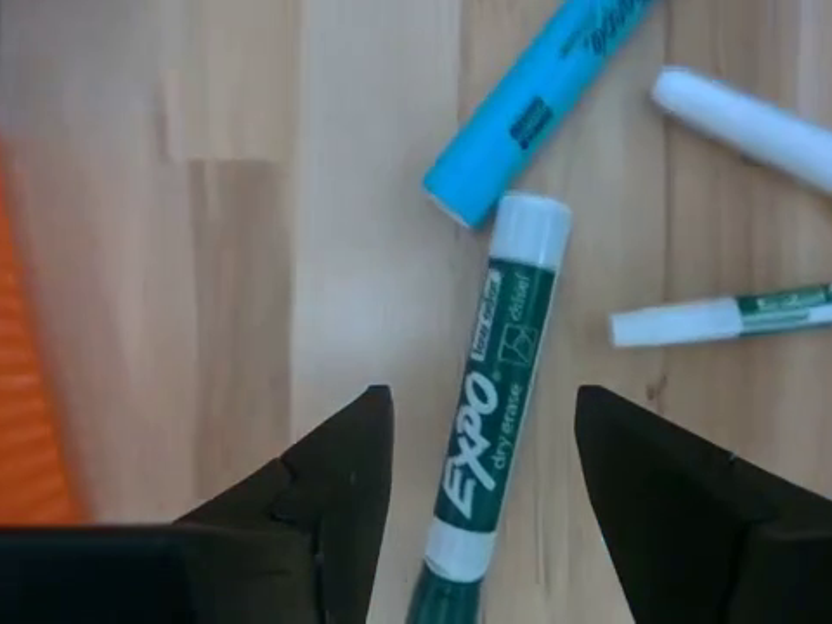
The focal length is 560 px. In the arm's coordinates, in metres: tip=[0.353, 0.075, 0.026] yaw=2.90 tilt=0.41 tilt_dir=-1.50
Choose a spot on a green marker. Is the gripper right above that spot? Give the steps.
Green marker: pixel (477, 432)
Where the gripper would land: (495, 403)
Error right in the image ≈ -0.005 m
Error up in the image ≈ -0.006 m
Image right, in the arm's axes = (cos(yaw), sin(yaw)) = (cos(2.90), sin(2.90)) = (-0.971, 0.239)
Image up, in the arm's axes = (-sin(yaw), cos(yaw)) = (-0.239, -0.971)
Move = error right × image right + error up × image up = -0.005 × (-0.971, 0.239) + (-0.006) × (-0.239, -0.971) = (0.006, 0.005) m
Target = tip + move = (0.353, 0.075) + (0.006, 0.005) = (0.359, 0.080) m
Distance to move = √(0.006² + 0.005²) = 0.008 m
Lined up (within 0.02 m)? 0.008 < 0.02, so yes
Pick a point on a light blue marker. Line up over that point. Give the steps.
Light blue marker: pixel (531, 104)
Where the gripper would land: (495, 403)
Error right in the image ≈ 0.008 m
Error up in the image ≈ 0.070 m
Image right, in the arm's axes = (cos(yaw), sin(yaw)) = (cos(2.90), sin(2.90)) = (-0.971, 0.239)
Image up, in the arm's axes = (-sin(yaw), cos(yaw)) = (-0.239, -0.971)
Move = error right × image right + error up × image up = 0.008 × (-0.971, 0.239) + 0.070 × (-0.239, -0.971) = (-0.024, -0.066) m
Target = tip + move = (0.353, 0.075) + (-0.024, -0.066) = (0.329, 0.009) m
Distance to move = √((-0.024)² + (-0.066)²) = 0.070 m
Lined up before moving (within 0.02 m)? 0.070 ≥ 0.02, so no
